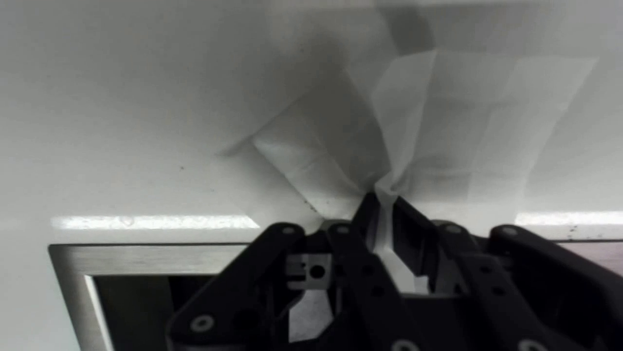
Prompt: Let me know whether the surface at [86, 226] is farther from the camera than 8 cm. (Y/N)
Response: Y

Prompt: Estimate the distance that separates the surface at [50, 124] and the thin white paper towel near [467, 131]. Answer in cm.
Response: 18

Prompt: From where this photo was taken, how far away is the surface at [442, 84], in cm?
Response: 15

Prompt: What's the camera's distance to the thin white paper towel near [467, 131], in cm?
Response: 16

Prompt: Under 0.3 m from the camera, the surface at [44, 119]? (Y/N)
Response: Y

